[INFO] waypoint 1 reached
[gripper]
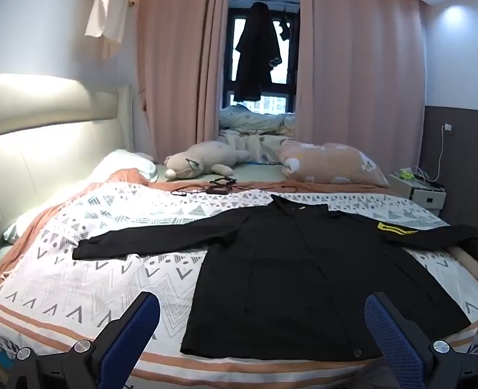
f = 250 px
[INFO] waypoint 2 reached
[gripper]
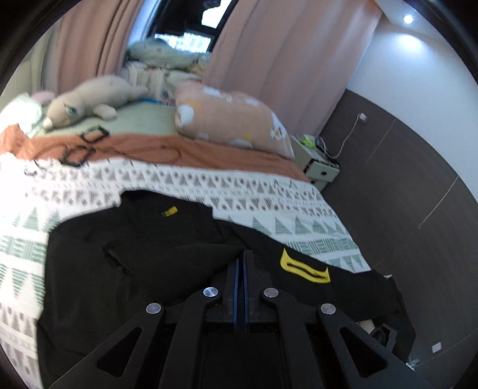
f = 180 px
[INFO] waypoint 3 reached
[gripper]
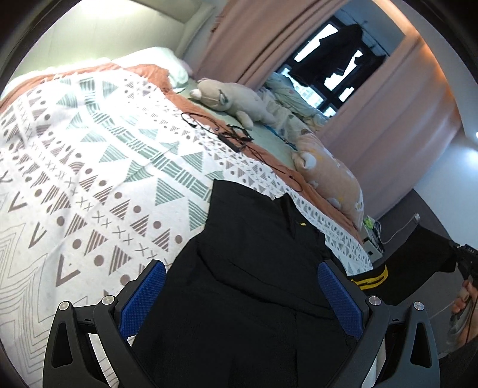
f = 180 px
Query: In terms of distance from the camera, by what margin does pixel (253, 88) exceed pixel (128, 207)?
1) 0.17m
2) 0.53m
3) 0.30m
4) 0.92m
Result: 4
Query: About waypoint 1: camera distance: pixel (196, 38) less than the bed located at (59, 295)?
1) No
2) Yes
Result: 1
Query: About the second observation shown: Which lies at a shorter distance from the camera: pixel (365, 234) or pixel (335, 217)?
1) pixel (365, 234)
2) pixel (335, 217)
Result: 2
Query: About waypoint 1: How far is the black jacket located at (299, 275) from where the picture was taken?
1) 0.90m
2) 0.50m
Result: 2
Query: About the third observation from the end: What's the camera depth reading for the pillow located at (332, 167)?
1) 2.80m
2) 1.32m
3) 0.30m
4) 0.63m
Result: 2
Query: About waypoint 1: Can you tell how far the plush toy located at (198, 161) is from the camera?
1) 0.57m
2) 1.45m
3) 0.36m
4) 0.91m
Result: 2
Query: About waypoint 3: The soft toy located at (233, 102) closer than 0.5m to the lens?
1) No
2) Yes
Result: 1
